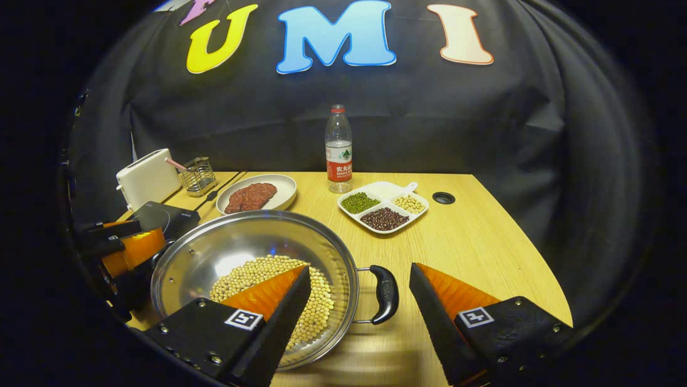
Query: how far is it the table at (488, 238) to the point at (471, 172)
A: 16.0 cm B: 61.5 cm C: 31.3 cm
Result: C
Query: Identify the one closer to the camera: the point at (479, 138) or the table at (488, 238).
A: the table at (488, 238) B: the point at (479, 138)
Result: A
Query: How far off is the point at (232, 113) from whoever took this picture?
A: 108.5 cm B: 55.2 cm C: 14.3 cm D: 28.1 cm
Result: B
